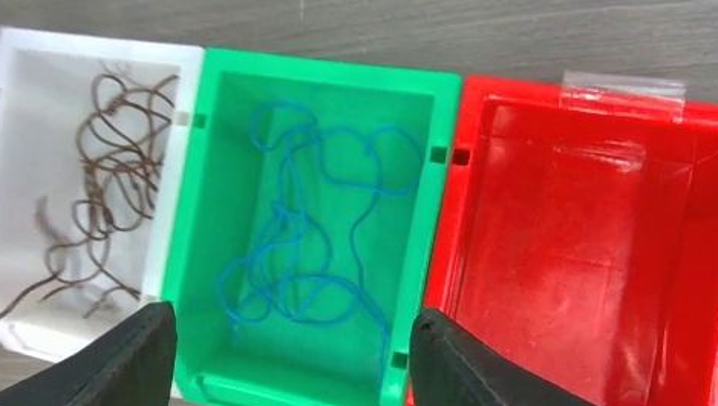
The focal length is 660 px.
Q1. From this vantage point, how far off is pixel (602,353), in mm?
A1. 337 mm

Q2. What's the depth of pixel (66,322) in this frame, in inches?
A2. 14.6 in

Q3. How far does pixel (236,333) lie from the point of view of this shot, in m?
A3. 0.375 m

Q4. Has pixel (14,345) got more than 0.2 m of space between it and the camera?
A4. yes

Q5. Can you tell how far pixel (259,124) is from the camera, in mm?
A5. 363 mm

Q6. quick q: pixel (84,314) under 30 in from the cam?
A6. yes

